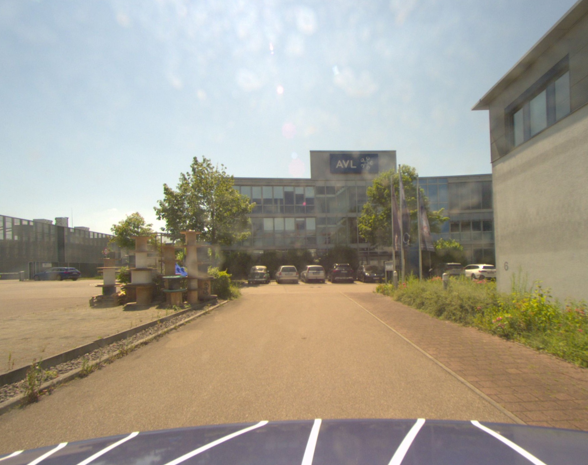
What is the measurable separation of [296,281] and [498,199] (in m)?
15.9

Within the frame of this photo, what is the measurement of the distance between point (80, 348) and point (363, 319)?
6787 millimetres

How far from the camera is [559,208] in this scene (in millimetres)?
9745

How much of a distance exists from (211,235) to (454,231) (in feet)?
89.8

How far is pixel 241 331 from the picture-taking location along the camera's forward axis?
783 cm

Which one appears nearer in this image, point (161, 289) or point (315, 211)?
point (161, 289)

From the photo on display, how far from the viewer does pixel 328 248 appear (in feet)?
115

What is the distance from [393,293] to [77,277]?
115 feet

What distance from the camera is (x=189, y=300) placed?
12.0 m

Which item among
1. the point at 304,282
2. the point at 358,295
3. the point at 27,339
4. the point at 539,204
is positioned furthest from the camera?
the point at 304,282

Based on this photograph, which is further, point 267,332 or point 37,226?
point 37,226

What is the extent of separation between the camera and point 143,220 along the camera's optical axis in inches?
1292

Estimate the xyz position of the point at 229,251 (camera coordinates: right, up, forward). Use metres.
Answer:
(-6.86, -2.18, 34.24)

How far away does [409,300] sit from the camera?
10332 millimetres

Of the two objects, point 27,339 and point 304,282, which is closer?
point 27,339

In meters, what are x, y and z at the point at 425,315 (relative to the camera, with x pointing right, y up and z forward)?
(4.06, -2.53, 8.79)

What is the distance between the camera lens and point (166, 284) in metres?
12.0

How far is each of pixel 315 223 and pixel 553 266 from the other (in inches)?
1043

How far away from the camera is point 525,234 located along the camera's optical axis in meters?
11.4

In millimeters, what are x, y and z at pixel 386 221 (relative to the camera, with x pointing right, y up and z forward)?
(8067, 911, 25917)

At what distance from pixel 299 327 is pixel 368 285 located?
16224 millimetres

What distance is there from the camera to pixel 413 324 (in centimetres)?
780

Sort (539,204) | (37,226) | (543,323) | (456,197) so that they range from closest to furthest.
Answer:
(543,323) → (539,204) → (456,197) → (37,226)
